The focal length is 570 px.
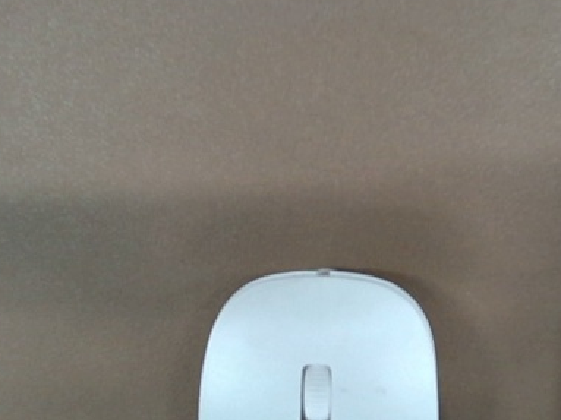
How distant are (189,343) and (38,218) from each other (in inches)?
1.96

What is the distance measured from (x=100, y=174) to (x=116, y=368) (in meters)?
0.051

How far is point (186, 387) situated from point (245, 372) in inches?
1.07

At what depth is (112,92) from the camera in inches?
5.80

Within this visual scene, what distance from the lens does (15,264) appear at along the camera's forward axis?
0.516 ft

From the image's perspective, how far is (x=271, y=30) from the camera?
138 millimetres

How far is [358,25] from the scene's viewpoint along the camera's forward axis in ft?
0.439

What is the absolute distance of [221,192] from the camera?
14.4cm

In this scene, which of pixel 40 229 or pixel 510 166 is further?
pixel 40 229

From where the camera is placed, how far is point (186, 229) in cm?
14.7

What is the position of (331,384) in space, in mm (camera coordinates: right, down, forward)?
(12, 40, 128)

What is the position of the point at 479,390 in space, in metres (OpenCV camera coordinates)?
(0.050, 0.046, 0.135)

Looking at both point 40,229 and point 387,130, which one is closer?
point 387,130

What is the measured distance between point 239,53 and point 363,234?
5.2 centimetres

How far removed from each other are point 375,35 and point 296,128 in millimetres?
28

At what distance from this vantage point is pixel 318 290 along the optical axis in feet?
0.431

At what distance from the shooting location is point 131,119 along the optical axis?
5.79 inches

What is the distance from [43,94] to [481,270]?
0.116 metres

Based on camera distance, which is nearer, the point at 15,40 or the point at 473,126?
the point at 473,126

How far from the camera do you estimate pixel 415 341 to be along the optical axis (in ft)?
0.416

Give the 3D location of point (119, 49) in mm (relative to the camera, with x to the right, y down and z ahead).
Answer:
(-38, -38, 146)
